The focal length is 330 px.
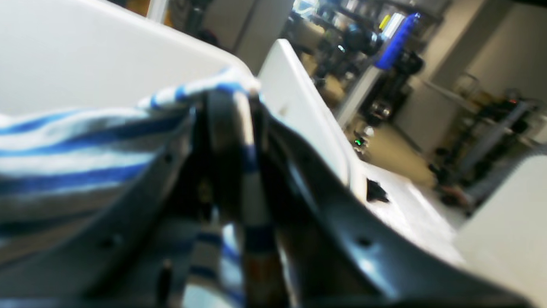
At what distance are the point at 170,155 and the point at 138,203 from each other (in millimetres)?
19

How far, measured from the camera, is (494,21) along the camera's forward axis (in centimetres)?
472.6

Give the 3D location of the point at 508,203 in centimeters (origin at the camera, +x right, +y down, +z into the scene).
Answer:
(70.7, 14.6, 107.4)

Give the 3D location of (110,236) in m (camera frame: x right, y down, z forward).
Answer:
(-0.030, 0.015, 0.059)

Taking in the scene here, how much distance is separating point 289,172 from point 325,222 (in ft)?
0.059

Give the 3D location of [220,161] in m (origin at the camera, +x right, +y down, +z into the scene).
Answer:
(-0.016, 0.002, 0.096)

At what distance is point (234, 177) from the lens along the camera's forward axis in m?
0.097

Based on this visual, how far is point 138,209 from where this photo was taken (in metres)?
0.066

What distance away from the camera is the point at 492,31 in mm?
4807

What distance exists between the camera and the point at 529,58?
434.3 cm

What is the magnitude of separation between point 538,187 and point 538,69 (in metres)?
4.210

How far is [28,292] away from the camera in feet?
0.151

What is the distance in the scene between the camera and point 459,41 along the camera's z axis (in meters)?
4.755

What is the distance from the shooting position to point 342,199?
0.235 ft

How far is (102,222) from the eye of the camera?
6.2 centimetres
